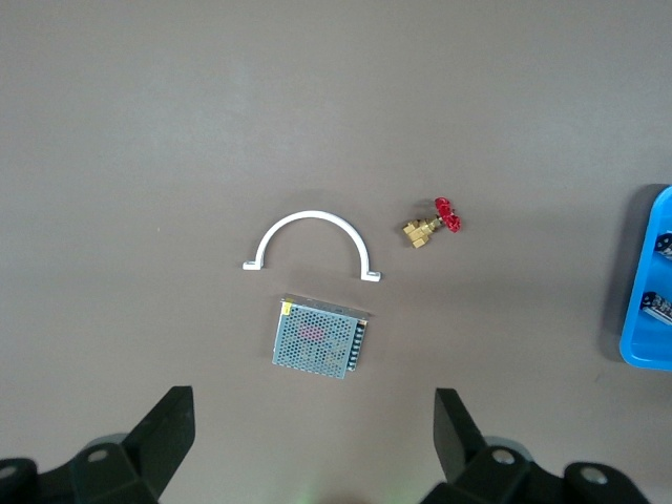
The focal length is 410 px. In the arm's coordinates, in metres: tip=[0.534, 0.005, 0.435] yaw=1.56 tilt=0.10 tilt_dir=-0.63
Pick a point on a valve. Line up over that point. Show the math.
Valve: pixel (418, 230)
Going straight down, the gripper lands at: (349, 248)
Gap right in the image ≈ 0.096 m
Gap up in the image ≈ 0.028 m
Image right, in the arm's axes = (cos(yaw), sin(yaw)) = (cos(1.56), sin(1.56)) = (0.011, 1.000)
Image up, in the arm's axes = (-sin(yaw), cos(yaw)) = (-1.000, 0.011)
Move = gap right × image right + gap up × image up = 0.096 × (0.011, 1.000) + 0.028 × (-1.000, 0.011) = (-0.027, 0.096) m
Goal = tip + move = (0.534, 0.005) + (-0.027, 0.096) = (0.507, 0.101) m
Distance to move = √((-0.027)² + 0.096²) = 0.100 m
Lined up to begin with (within 0.02 m)? 0.100 ≥ 0.02, so no
